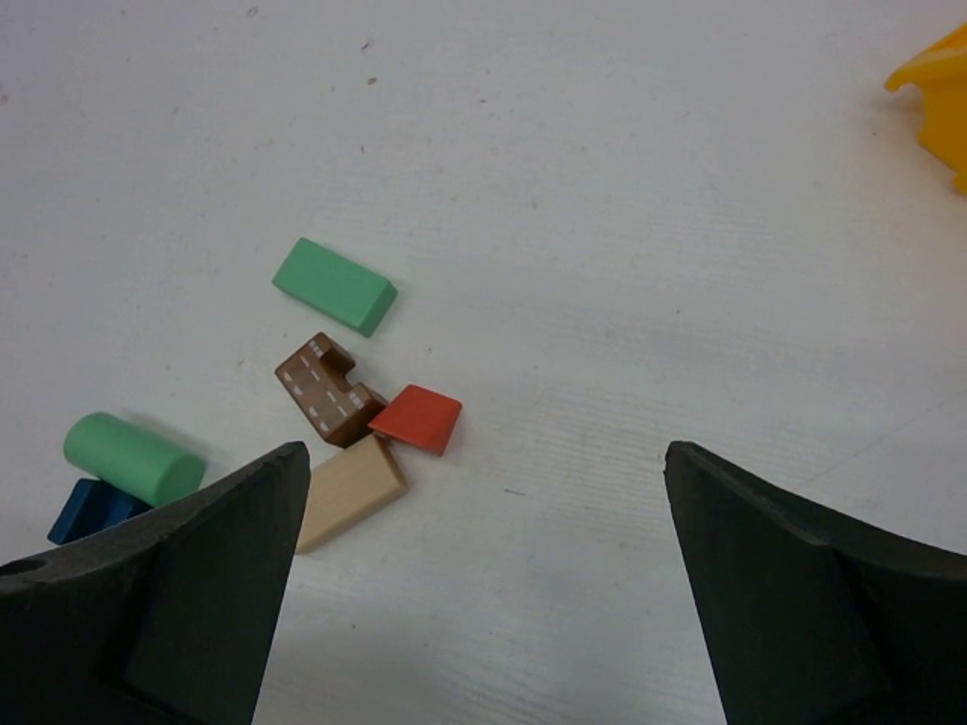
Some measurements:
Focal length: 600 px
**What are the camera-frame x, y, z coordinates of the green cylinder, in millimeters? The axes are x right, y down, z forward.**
(-159, 42, 266)

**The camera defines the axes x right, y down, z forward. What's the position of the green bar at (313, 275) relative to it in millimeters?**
(-90, -47, 292)

